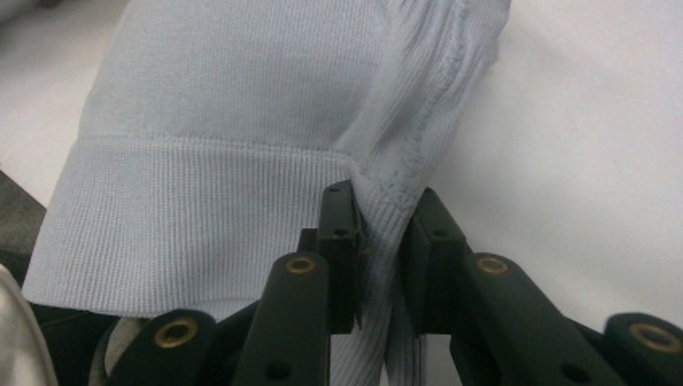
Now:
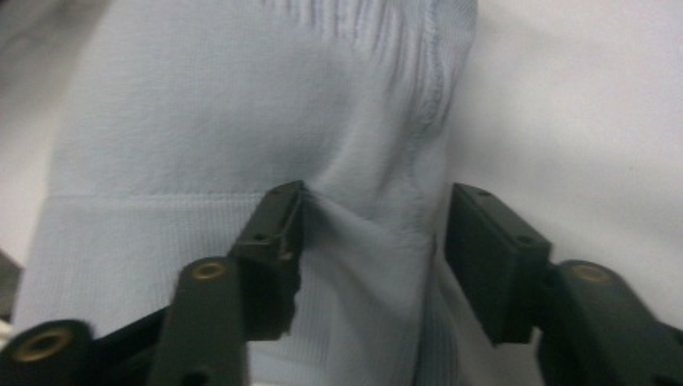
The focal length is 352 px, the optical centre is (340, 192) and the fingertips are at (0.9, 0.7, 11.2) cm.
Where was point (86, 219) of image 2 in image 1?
[114, 158]
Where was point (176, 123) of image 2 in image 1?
[208, 67]
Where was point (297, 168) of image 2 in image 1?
[318, 124]
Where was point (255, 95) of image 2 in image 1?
[285, 47]
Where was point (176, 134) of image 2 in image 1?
[206, 78]
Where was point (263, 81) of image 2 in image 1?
[294, 33]
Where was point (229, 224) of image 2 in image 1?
[248, 173]
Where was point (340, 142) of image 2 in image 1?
[362, 102]
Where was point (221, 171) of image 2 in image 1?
[245, 119]
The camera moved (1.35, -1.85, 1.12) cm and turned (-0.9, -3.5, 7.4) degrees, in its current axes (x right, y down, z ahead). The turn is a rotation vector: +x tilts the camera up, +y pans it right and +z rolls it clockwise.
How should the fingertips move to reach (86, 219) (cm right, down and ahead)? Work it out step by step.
Match in image 1: (114, 158)
Lens distortion: small
Corrected for the turn = (114, 158) rotated by (0.9, 3.5, -7.4) degrees = (140, 181)
Parallax in x = 140 - 86 = 54 px
Pixels from centre = 140 - 340 = -200 px
Depth = (focal length × move right - pixels from centre × move ahead) / parallax = (352 × 1.35 - (-200) × 1.12) / 54 = (475.2 - (-224)) / 54 = 699.2 / 54 = 12.9 cm
Right of the camera ≈ -9.5 cm
Down from the camera ≈ 1.0 cm
Offset = (right, down, depth) - fingertips = (-9.5, 1.0, 12.9) - (0.9, 0.7, 11.2) = (-10.4, 0.3, 1.7) cm
Between the fingers? no
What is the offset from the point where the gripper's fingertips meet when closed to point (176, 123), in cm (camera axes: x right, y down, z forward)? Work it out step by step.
Match in image 1: (208, 67)
Lens distortion: small
Corrected for the turn = (208, 67) rotated by (0.9, 3.5, -7.4) degrees = (216, 80)
Parallax in y = 80 - 123 = -43 px
Pixels from centre = 80 - 192 = -112 px
Depth = (focal length × move down - pixels from centre × move ahead) / parallax = (352 × (-1.85) - (-112) × 1.12) / (-43) = (-651.2 - (-125.44)) / (-43) = -525.76 / (-43) = 12.2 cm
Right of the camera = (x - centre x) × depth / focal length = (176 - 340) × 12.2 / 352 = -5.7 cm
Down from the camera = (y - centre y) × depth / focal length = (123 - 192) × 12.2 / 352 = -2.4 cm
Offset = (right, down, depth) - fingertips = (-5.7, -2.4, 12.2) - (0.9, 0.7, 11.2) = (-6.6, -3.1, 1.0) cm
Between the fingers? no
